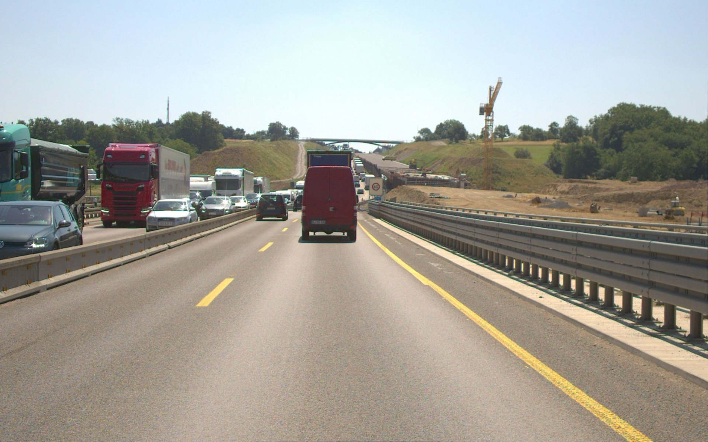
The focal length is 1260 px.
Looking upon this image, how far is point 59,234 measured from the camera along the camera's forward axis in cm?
2462

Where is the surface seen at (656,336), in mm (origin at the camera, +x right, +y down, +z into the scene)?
(3327, 1305, 13785)

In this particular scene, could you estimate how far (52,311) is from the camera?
16791mm

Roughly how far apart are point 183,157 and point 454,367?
185 feet

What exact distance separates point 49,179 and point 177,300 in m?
22.5

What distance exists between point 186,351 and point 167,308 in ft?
15.8

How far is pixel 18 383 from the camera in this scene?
33.7ft

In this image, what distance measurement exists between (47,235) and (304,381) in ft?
48.8

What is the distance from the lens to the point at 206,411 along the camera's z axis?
355 inches

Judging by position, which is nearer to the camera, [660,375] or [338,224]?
[660,375]

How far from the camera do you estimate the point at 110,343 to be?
520 inches

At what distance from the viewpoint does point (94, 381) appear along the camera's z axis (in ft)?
34.4

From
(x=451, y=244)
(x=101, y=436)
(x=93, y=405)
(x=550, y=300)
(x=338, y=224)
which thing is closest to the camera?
(x=101, y=436)

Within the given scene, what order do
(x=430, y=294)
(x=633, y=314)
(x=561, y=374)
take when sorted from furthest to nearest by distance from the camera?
(x=430, y=294)
(x=633, y=314)
(x=561, y=374)

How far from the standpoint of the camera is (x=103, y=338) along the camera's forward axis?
13.6 metres

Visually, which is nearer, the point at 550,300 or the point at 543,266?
the point at 550,300

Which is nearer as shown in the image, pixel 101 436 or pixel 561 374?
pixel 101 436

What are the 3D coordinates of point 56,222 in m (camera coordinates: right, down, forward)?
(-5.87, 0.11, 25.16)

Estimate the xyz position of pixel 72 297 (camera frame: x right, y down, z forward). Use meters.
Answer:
(-4.18, 1.20, 18.89)

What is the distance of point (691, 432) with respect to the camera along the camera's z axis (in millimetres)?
8405

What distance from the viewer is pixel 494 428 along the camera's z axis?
8480 millimetres

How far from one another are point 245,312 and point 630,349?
5.71 metres

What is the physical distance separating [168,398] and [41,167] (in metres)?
28.9
